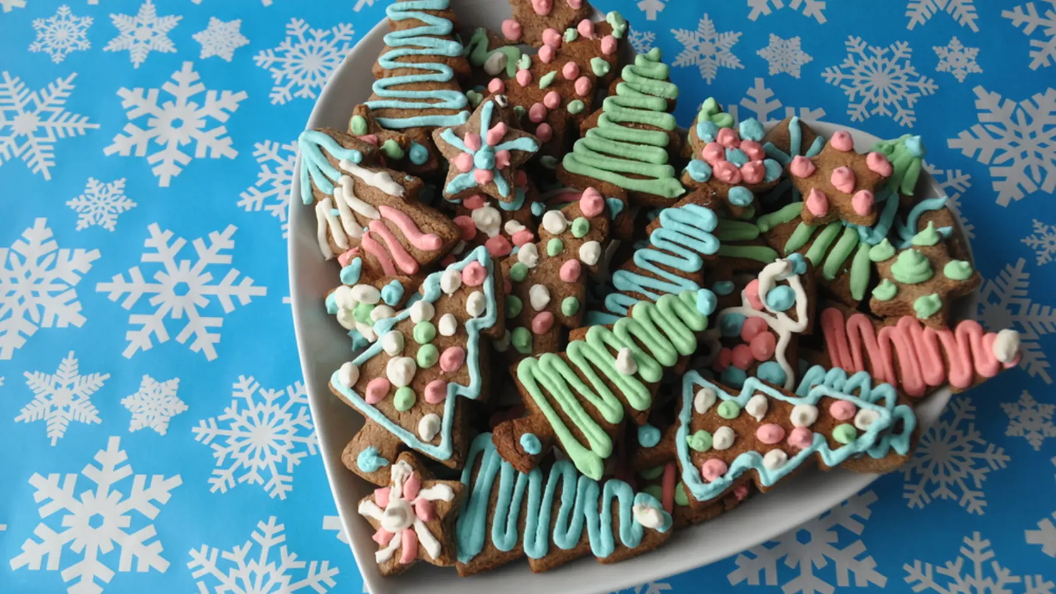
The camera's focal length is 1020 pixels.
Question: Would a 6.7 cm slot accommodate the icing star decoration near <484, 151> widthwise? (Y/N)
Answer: Y

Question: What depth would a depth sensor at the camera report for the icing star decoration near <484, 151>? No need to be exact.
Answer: 40 cm

